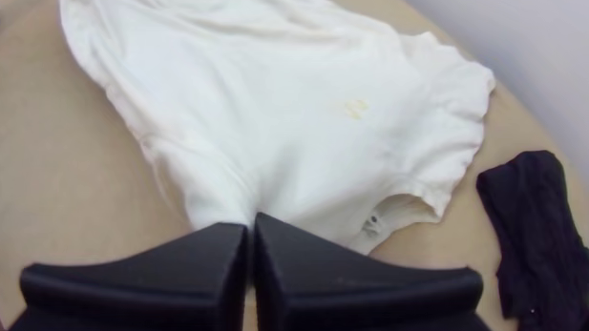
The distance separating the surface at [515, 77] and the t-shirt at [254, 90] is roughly 0.499 meters.
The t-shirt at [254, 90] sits 0.336 meters from the camera.
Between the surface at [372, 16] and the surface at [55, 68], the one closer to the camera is the surface at [55, 68].
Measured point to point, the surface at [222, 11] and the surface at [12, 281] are 0.432 meters apart.
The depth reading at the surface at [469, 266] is 0.330 meters.
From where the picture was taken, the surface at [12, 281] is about 0.231 meters away.
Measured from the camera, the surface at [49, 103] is 0.323 meters away.
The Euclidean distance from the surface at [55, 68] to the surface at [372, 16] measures 0.489 meters.
